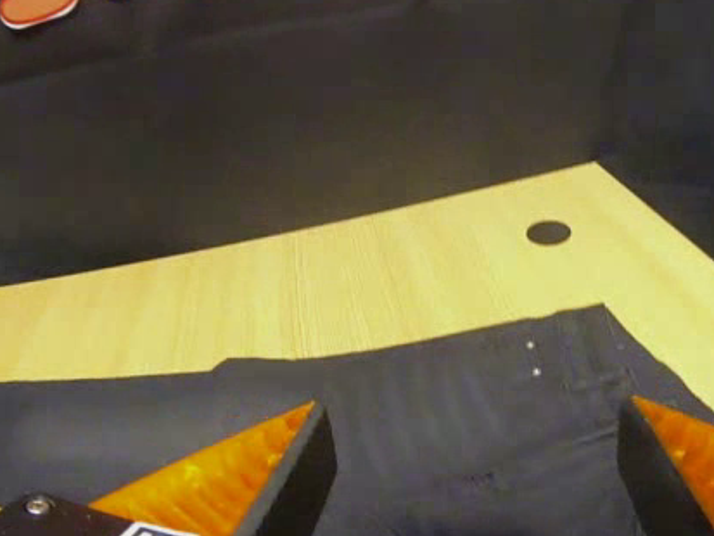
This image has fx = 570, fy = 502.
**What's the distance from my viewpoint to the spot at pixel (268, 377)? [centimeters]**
52

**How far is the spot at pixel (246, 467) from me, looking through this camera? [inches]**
5

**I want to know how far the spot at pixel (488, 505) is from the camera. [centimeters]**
35

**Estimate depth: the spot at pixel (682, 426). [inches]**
5

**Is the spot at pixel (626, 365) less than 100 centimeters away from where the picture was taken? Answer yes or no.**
yes

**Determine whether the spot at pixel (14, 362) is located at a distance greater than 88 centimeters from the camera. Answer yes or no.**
no

